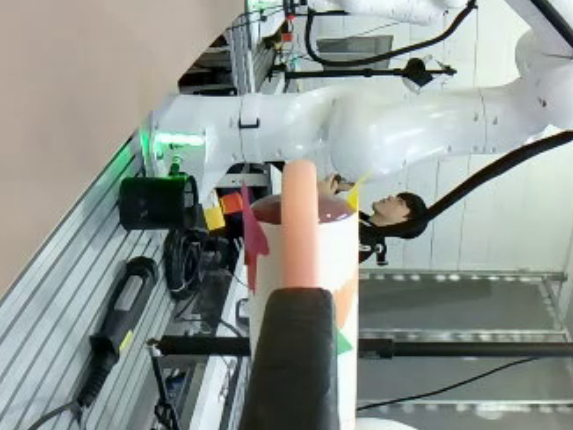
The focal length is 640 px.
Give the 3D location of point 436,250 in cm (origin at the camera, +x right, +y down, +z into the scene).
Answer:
(108.5, 23.7, 451.4)

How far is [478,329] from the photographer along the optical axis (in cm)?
412.6

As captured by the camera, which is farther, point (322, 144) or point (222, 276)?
point (222, 276)

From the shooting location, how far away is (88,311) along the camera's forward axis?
2.515 feet

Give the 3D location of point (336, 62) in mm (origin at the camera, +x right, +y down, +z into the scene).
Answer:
(224, -679, 2771)

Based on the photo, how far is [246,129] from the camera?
3.335ft

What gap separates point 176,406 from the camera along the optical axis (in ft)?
3.395

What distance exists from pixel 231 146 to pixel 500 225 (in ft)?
11.956

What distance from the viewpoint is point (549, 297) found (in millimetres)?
4367

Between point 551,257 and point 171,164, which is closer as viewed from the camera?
point 171,164

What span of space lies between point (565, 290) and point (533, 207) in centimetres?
67.7

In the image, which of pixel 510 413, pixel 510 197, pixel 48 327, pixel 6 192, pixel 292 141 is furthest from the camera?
pixel 510 197

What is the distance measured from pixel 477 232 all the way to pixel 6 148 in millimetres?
4309

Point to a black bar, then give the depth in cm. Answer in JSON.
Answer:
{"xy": [294, 383], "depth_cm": 11.6}

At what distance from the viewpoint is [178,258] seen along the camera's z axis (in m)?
1.074

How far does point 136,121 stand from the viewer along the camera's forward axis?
1.834ft

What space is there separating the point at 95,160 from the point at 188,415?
66.1cm

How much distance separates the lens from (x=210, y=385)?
3.607 ft
